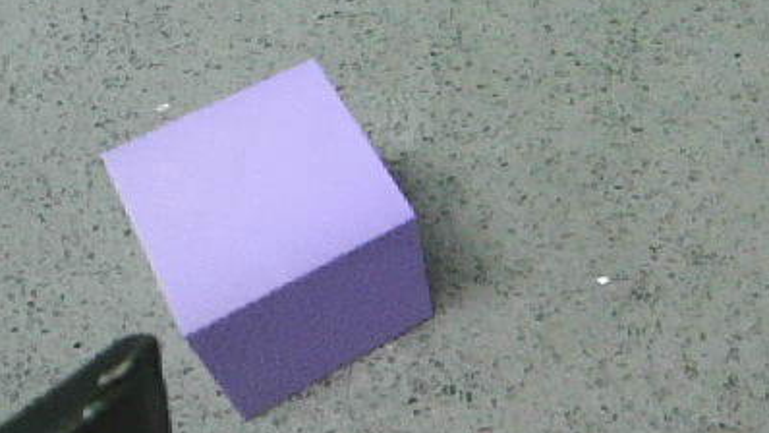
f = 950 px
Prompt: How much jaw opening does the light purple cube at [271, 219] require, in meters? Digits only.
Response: 0.061

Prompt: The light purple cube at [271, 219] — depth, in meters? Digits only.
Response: 0.236

